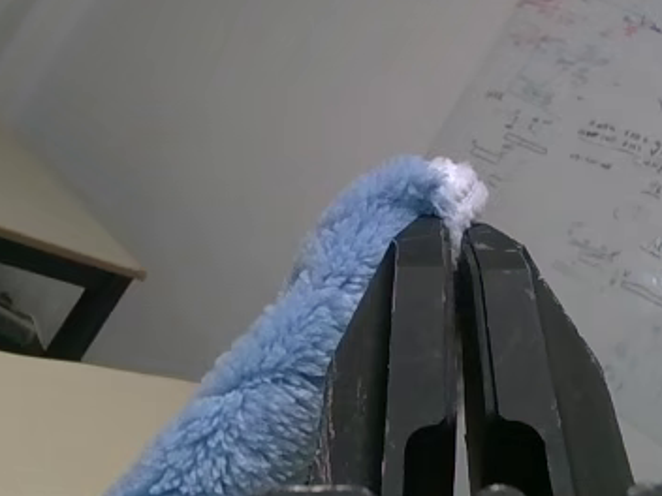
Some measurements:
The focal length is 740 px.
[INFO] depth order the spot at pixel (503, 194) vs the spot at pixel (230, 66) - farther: The spot at pixel (230, 66).
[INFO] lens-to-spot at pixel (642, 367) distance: 1.3m.
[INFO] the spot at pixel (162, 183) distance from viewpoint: 2.1m.
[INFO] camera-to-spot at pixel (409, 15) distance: 1.8m.
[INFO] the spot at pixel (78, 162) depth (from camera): 2.3m.
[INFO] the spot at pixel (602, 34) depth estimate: 1.5m.
